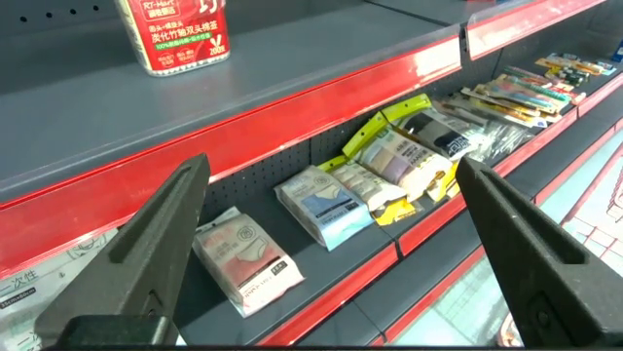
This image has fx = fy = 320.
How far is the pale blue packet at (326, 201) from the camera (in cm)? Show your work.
Actual size: about 13.1 cm
Edges: (302, 226), (343, 185)
Apparent size = sqrt((343 - 302)^2 + (226 - 185)^2) = 58 px
Depth = focal length * actual size / apparent size = 320 * 13.1 / 58 = 72.3 cm
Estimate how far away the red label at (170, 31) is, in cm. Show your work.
Actual size: about 7.5 cm
Edges: (140, 35), (225, 26)
Apparent size = sqrt((225 - 140)^2 + (35 - 26)^2) = 85 px
Depth = focal length * actual size / apparent size = 320 * 7.5 / 85 = 28.2 cm
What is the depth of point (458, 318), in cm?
107.7
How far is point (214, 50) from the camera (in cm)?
31.2
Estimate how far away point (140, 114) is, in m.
0.251
